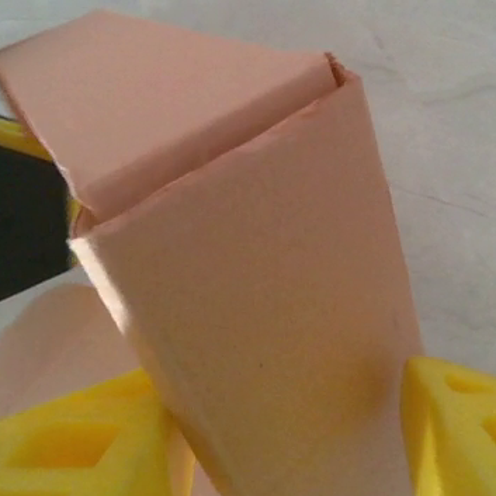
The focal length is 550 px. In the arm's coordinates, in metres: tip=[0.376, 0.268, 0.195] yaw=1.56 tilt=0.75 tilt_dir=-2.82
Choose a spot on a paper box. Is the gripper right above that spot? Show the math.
Paper box: at (235, 240)
Where the gripper would land: (298, 387)
Gap right in the image ≈ 0.000 m
Gap up in the image ≈ 0.021 m
Image right, in the arm's axes = (cos(yaw), sin(yaw)) = (cos(1.56), sin(1.56)) = (0.011, 1.000)
Image up, in the arm's axes = (-sin(yaw), cos(yaw)) = (-1.000, 0.011)
Move = gap right * image right + gap up * image up = 0.000 * (0.011, 1.000) + 0.021 * (-1.000, 0.011) = (-0.021, 0.000) m
Target = tip + move = (0.376, 0.268) + (-0.021, 0.000) = (0.355, 0.268) m
Distance to move = sqrt((-0.021)^2 + 0.000^2) = 0.021 m
Lined up (within 0.02 m)? 0.021 >= 0.02, so no
